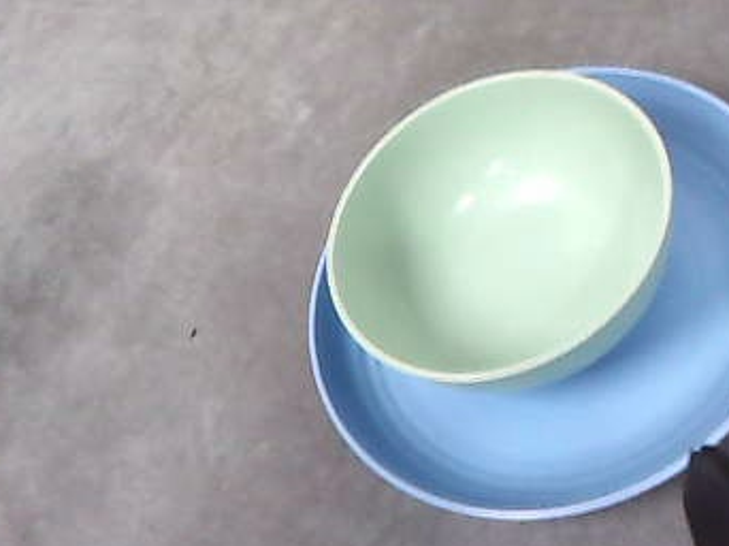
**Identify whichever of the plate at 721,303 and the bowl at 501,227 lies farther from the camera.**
bowl

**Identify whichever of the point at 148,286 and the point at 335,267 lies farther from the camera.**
point at 148,286

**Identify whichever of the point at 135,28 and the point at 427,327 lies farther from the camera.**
point at 135,28

